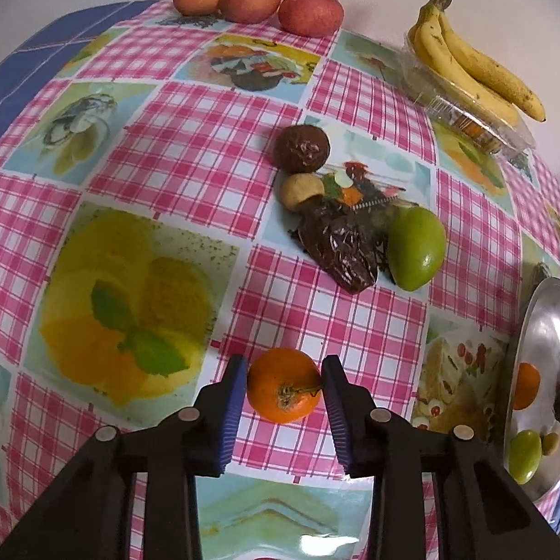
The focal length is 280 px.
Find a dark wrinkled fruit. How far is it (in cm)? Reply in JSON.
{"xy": [330, 232], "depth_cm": 14.0}
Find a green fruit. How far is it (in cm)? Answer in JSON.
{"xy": [417, 237], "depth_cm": 14.9}
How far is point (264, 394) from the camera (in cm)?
11.3
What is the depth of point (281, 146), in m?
0.157
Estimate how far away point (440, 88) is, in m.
0.196
